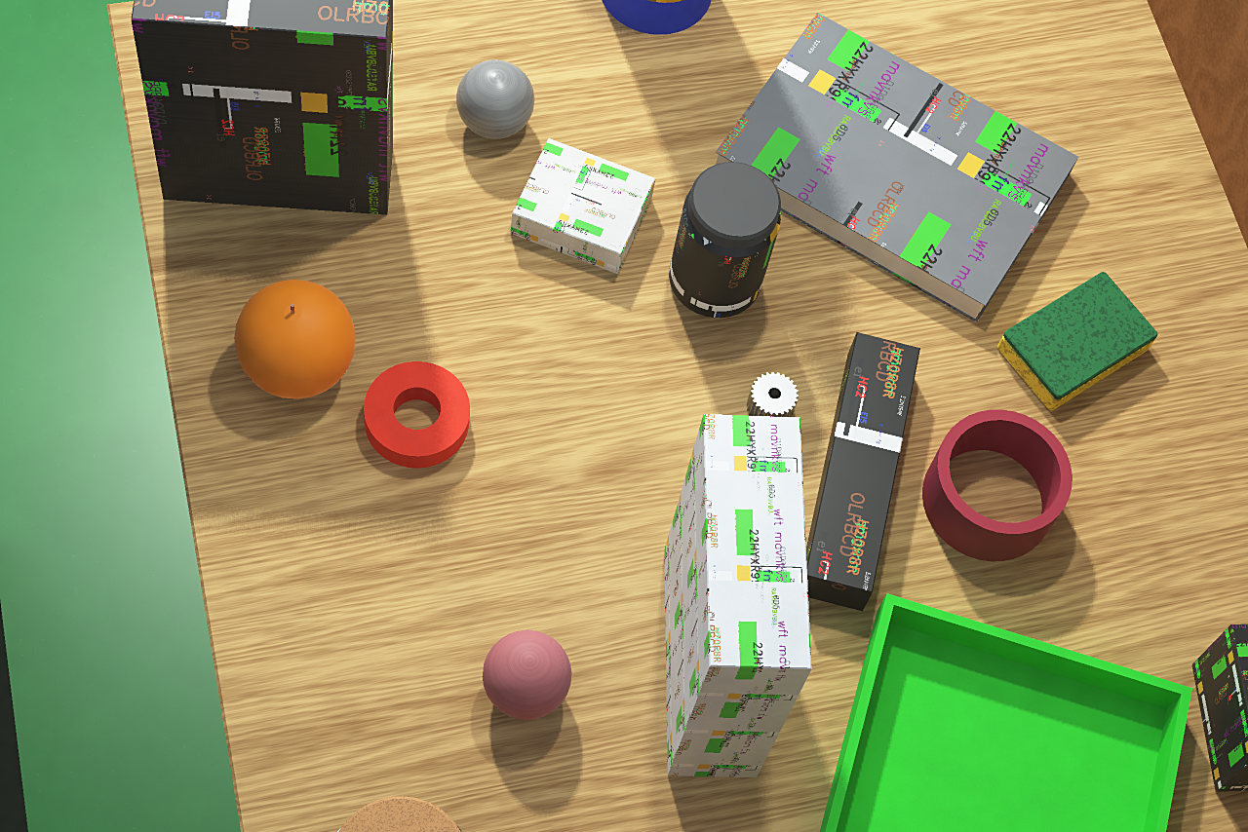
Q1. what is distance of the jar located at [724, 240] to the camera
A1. 1.45 meters

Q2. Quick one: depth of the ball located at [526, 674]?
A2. 1.36 meters

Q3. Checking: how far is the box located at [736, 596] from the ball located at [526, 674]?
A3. 0.19 meters

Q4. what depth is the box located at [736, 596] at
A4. 1.23 meters

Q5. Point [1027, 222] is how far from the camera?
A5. 1.58 meters

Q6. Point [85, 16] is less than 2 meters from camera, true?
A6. No

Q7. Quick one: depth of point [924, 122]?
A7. 1.61 meters

